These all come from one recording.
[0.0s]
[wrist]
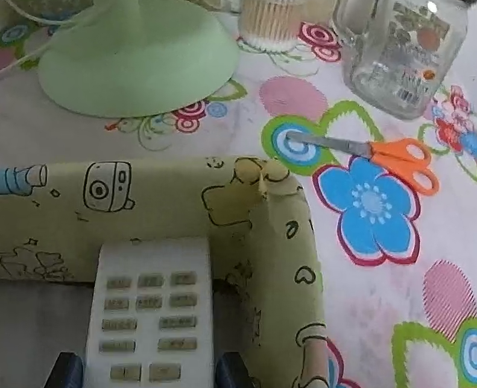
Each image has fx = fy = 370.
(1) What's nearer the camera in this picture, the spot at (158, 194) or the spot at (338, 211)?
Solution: the spot at (158, 194)
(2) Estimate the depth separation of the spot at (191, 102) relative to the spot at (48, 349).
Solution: 117 millimetres
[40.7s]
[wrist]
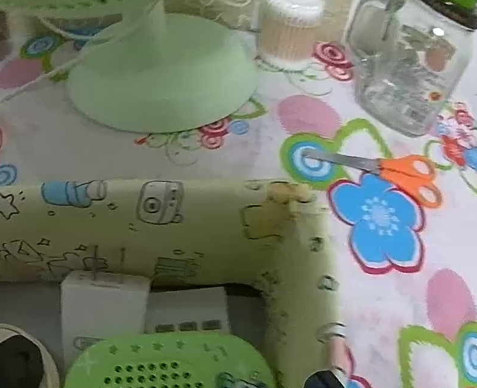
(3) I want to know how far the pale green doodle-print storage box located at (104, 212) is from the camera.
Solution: 139 millimetres
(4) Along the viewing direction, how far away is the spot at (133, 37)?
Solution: 286 millimetres
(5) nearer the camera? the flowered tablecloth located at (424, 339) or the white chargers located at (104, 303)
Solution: the white chargers
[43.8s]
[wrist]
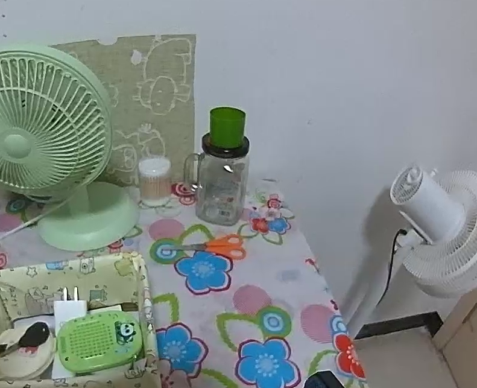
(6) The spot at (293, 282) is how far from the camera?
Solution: 527 millimetres
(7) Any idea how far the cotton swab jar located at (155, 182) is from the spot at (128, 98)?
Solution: 153 millimetres
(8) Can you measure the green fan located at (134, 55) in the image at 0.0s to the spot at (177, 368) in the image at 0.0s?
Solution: 244 millimetres
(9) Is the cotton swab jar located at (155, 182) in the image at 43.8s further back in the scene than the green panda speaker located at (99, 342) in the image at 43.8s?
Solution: yes
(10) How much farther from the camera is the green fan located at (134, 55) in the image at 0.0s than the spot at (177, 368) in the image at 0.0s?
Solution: 170 millimetres
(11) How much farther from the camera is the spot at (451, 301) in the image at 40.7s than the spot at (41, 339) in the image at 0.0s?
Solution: 77 millimetres
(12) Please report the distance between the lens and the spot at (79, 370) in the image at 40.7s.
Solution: 130 millimetres
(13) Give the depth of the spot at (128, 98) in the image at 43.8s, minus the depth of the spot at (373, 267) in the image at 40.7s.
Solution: 357 millimetres
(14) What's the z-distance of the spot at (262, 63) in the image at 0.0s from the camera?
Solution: 318 millimetres
